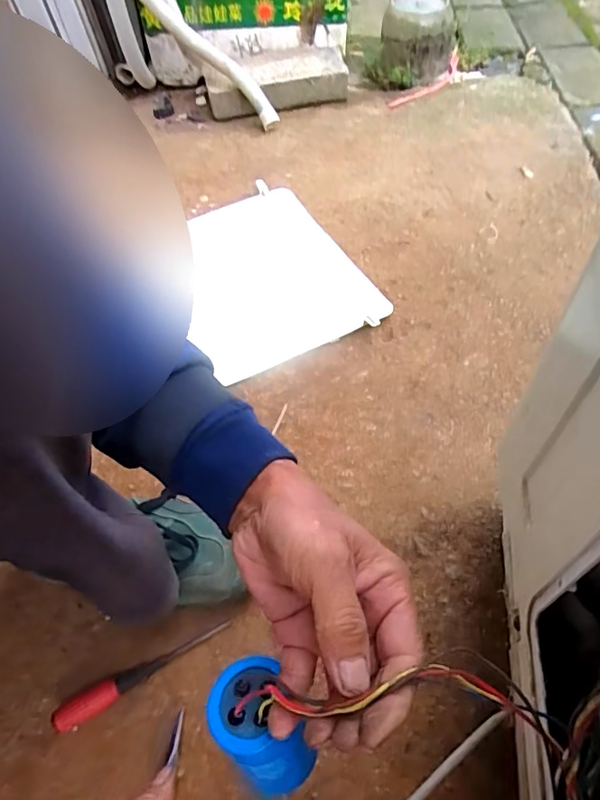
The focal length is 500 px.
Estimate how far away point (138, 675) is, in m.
0.459
